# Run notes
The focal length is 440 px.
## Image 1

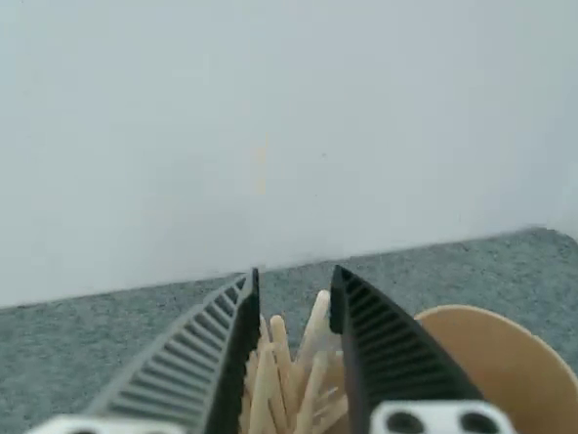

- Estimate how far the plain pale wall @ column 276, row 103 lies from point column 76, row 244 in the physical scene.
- 8.1 in.
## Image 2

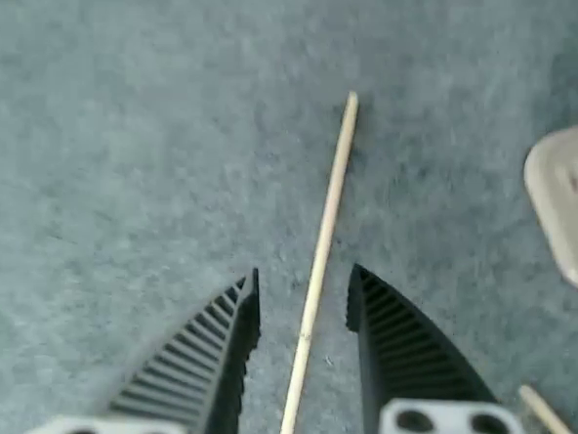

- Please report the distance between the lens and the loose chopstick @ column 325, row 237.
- 8.2 in.
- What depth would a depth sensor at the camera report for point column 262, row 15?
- 9.1 in.
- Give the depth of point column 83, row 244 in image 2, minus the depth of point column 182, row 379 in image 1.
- 5.8 in.
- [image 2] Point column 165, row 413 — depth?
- 3.1 in.
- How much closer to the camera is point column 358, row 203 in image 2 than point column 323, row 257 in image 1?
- 11.8 in.
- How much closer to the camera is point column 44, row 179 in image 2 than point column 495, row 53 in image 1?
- 7.3 in.
